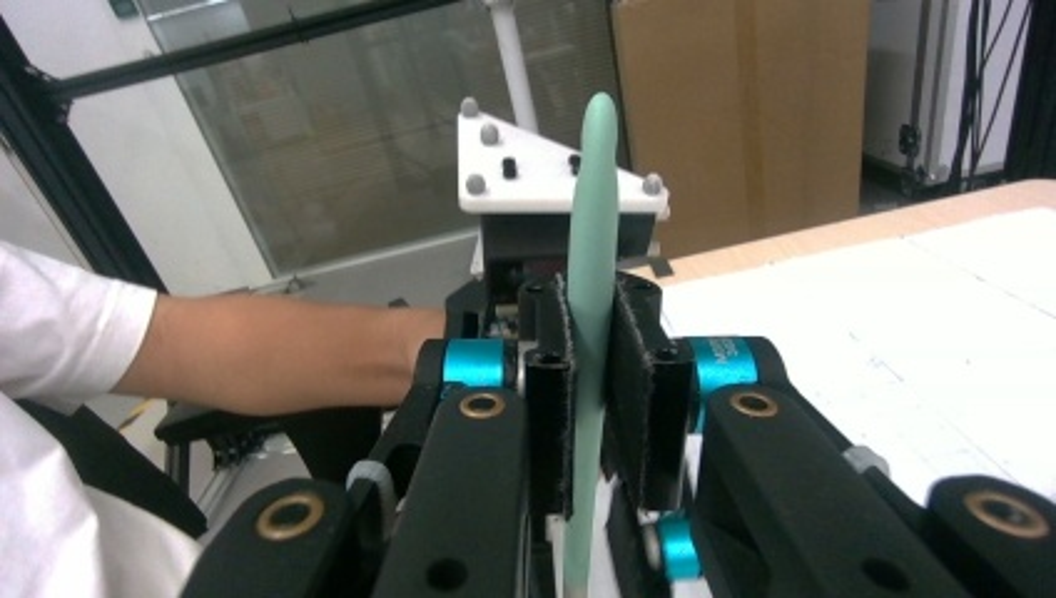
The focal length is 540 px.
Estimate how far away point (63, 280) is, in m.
0.360
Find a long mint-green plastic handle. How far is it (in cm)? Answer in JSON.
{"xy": [596, 203], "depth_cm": 9.2}
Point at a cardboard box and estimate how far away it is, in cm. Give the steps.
Position in the image: (743, 68)
Endpoints: (628, 128), (860, 128)
Apparent size = 860 - 628 = 232 px
Real size ≈ 76.4 cm
Depth = focal length · real size / apparent size = 540 · 76.4 / 232 = 177.8 cm
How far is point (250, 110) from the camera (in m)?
2.379
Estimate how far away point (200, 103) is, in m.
2.343
